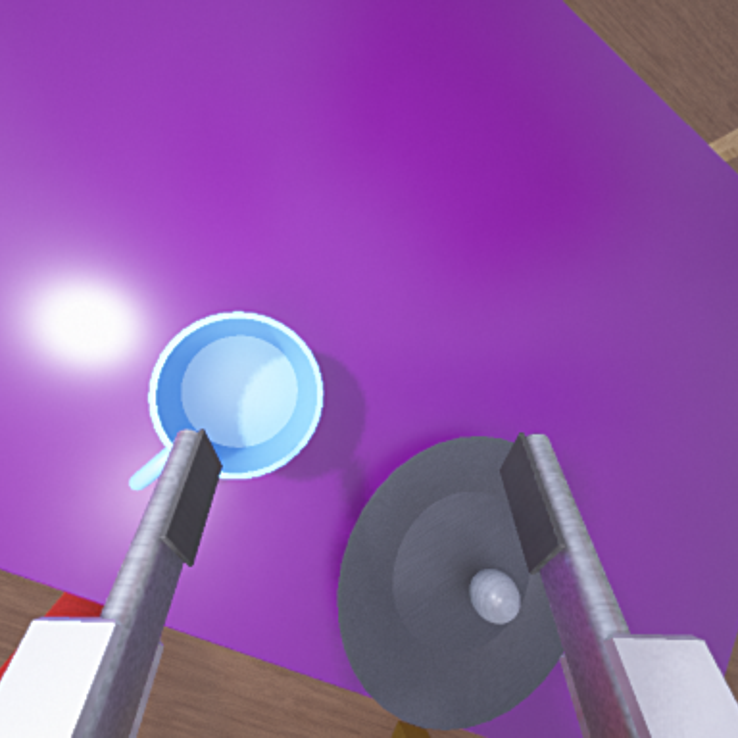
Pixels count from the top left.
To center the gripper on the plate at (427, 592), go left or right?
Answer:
right
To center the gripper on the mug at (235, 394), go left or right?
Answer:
left
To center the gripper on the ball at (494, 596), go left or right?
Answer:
right
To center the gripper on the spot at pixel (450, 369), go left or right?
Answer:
right
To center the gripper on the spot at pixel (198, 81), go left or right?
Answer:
left
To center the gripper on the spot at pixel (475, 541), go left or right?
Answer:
right
